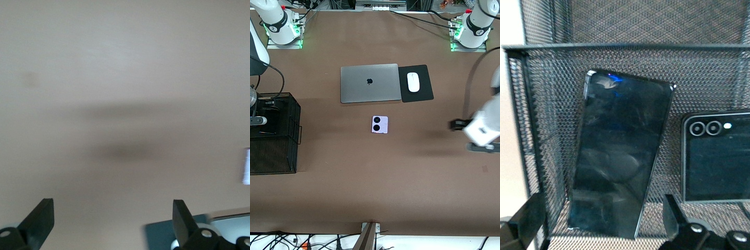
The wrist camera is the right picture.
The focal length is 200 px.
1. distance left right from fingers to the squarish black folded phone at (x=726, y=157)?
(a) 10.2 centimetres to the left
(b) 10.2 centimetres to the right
b
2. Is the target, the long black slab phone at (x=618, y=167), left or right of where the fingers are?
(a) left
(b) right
b
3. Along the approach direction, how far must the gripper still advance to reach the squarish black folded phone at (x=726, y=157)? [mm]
10 millimetres
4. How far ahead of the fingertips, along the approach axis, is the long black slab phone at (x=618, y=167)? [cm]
2.0 centimetres
